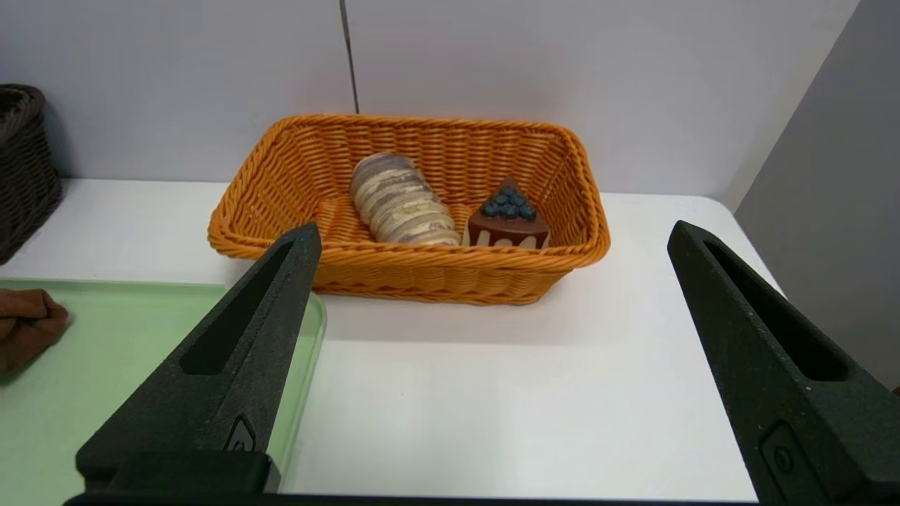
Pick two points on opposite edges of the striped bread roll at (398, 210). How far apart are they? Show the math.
Physical span: about 6.9 cm
Edge pixels: (370, 231), (430, 187)
Span in the image = sqrt((430 - 370)^2 + (231 - 187)^2) = 74 px
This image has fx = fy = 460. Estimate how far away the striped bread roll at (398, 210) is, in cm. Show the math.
Depth = focal length * physical span / span in the image = 460 * 6.9 / 74 = 42.9 cm
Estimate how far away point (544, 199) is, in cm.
45.9
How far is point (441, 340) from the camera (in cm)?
37.2
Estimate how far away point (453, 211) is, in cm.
47.1
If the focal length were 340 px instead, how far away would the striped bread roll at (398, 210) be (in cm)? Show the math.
Depth = focal length * physical span / span in the image = 340 * 6.9 / 74 = 31.7 cm
